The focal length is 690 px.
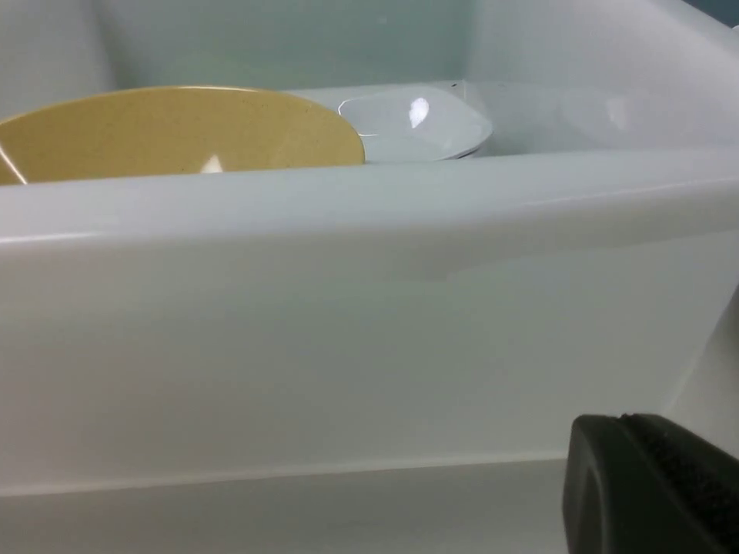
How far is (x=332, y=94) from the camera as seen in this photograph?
0.62 metres

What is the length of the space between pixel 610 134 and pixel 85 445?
27.0 cm

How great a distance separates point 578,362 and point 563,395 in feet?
0.06

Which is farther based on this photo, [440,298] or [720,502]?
[440,298]

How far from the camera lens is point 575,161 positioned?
0.19 m

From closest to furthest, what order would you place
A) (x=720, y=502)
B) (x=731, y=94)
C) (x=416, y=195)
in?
(x=720, y=502)
(x=416, y=195)
(x=731, y=94)

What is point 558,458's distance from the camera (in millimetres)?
289

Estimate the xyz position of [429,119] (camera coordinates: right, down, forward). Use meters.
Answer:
(0.047, -0.125, 0.553)

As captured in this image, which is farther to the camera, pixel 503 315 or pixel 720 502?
pixel 503 315

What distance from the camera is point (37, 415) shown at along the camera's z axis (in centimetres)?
24.7

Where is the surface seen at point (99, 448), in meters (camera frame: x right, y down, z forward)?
(-0.103, 0.066, 0.265)

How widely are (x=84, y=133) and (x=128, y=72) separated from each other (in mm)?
250

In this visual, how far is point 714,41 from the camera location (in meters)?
0.26

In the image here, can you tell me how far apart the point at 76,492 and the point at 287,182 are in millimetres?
180

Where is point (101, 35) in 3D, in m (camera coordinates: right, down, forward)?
(-0.211, -0.190, 0.550)

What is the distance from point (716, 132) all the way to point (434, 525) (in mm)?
179

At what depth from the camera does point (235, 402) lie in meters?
0.25

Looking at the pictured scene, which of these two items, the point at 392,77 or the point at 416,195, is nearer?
the point at 416,195

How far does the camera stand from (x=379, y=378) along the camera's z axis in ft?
0.81

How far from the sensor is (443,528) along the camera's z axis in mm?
264

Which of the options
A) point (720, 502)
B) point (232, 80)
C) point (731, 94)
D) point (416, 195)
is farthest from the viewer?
point (232, 80)

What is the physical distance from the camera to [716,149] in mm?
188

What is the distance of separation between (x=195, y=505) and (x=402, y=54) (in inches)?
17.95
